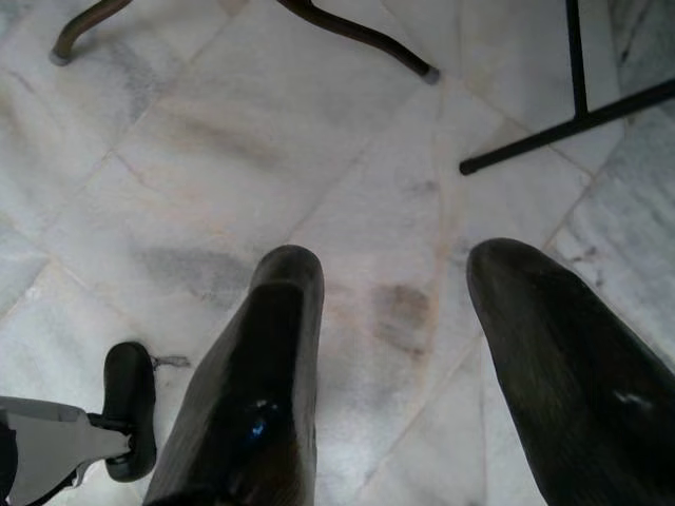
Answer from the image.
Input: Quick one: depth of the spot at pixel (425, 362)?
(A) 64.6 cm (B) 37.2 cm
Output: (A)
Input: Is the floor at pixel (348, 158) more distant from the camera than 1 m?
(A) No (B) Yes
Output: (A)
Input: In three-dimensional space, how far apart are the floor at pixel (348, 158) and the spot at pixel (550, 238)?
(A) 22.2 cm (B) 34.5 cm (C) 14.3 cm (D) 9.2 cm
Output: (B)
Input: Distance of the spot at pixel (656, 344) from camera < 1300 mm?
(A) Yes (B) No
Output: (A)
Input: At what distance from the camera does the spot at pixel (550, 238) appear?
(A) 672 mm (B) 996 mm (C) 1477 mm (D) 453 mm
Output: (A)
